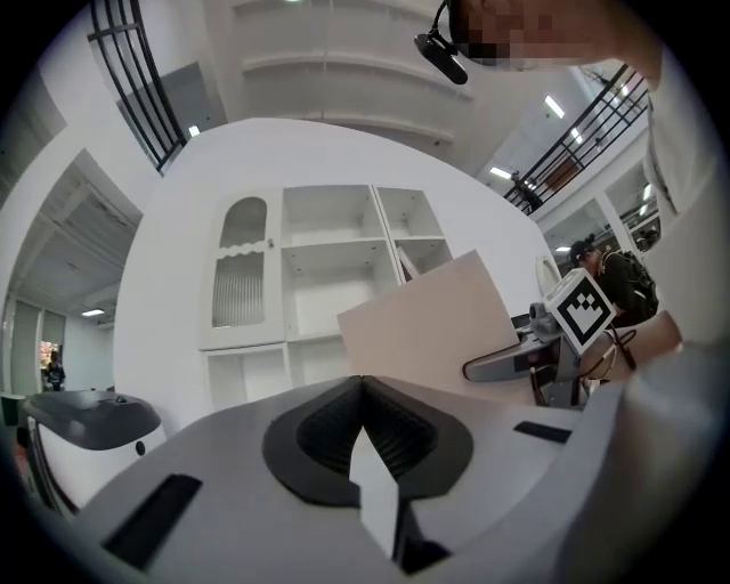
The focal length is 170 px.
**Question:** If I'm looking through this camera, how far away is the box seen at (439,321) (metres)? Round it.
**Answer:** roughly 0.20 m

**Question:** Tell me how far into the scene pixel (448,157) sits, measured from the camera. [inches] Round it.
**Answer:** roughly 140 in

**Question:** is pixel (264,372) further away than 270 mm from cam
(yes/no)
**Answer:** yes

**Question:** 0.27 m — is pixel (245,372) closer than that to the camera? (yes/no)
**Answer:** no

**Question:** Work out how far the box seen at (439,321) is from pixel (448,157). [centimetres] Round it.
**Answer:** roughly 531 cm

